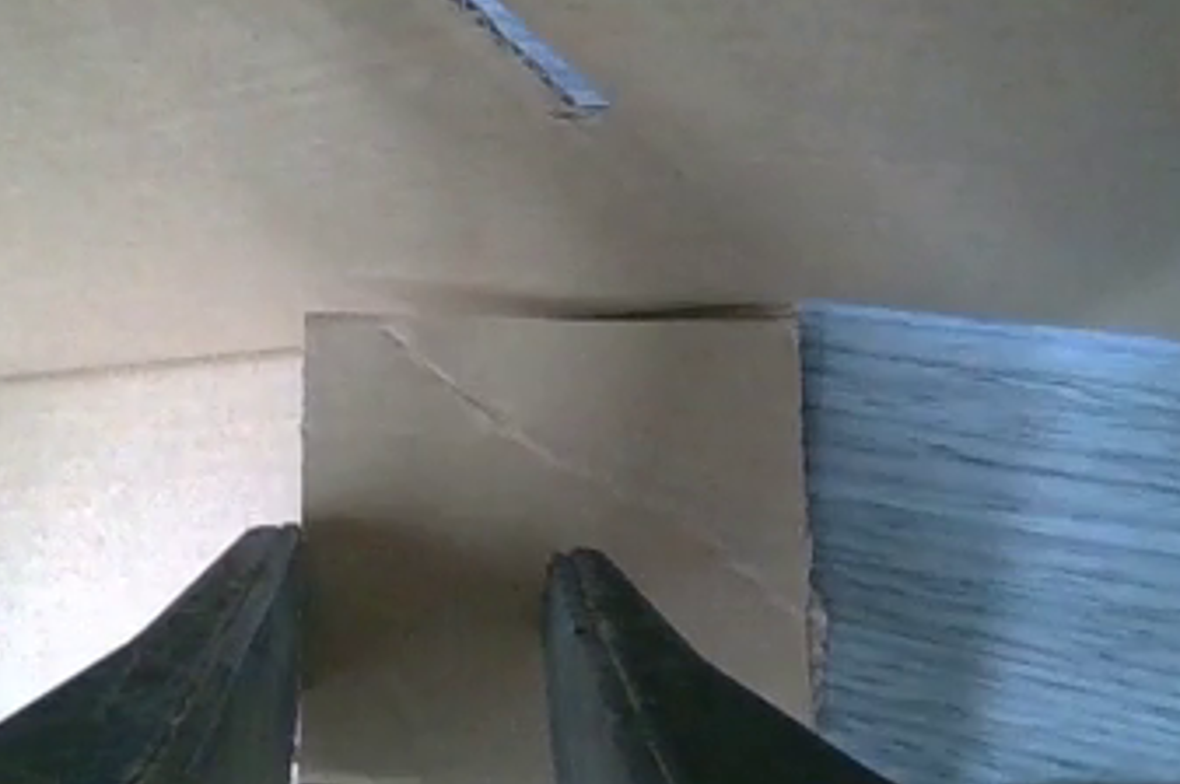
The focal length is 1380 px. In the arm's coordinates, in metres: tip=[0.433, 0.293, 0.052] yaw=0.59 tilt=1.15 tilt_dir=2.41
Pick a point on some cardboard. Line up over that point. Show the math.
Cardboard: at (477, 446)
Where the gripper would land: (450, 578)
Error right in the picture ≈ 0.004 m
Error up in the picture ≈ 0.015 m
Picture right, in the arm's axes = (cos(yaw), sin(yaw)) = (cos(0.59), sin(0.59)) = (0.831, 0.556)
Picture up, in the arm's axes = (-sin(yaw), cos(yaw)) = (-0.556, 0.831)
Move = error right × picture right + error up × picture up = 0.004 × (0.831, 0.556) + 0.015 × (-0.556, 0.831) = (-0.005, 0.015) m
Target = tip + move = (0.433, 0.293) + (-0.005, 0.015) = (0.428, 0.308) m
Length of the move = √((-0.005)² + 0.015²) = 0.016 m
Already lined up (within 0.02 m)? 0.016 < 0.02, so yes
